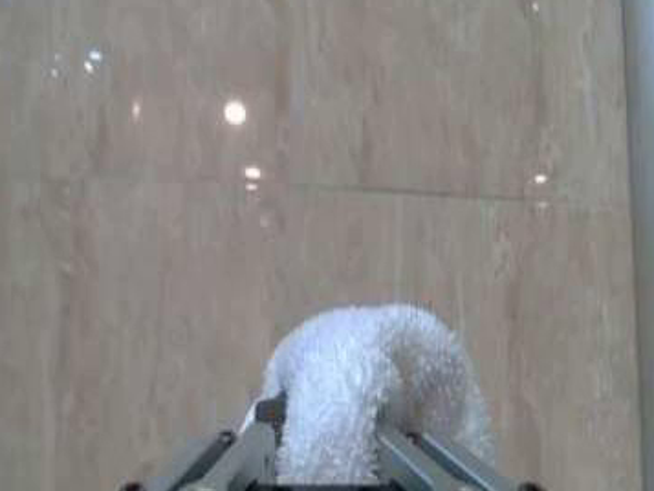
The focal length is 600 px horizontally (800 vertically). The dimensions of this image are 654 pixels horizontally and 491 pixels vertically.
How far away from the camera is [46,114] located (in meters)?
0.412

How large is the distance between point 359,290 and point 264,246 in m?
0.067

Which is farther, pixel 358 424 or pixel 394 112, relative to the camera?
pixel 394 112

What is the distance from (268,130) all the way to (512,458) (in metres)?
0.226

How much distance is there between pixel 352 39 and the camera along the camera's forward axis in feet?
1.393

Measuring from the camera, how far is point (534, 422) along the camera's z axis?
390mm

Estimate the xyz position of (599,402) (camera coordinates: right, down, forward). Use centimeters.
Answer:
(17.2, 7.4, 39.3)

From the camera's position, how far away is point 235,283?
39.7 centimetres

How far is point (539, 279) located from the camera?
403mm

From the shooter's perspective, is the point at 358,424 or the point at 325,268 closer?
the point at 358,424

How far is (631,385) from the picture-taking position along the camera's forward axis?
0.393 meters

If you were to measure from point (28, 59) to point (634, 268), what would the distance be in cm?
43.4

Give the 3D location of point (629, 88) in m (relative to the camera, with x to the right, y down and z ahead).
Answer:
(0.207, -0.081, 0.422)

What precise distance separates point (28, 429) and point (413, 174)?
0.941 feet

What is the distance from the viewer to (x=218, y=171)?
0.408 meters

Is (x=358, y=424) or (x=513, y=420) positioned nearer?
(x=358, y=424)

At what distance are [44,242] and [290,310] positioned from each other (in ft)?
0.570

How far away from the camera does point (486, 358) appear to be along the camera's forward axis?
1.295 ft

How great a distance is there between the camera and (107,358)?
1.272ft

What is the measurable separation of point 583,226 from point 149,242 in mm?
292

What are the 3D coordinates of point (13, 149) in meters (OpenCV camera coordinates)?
(-0.223, -0.052, 0.407)
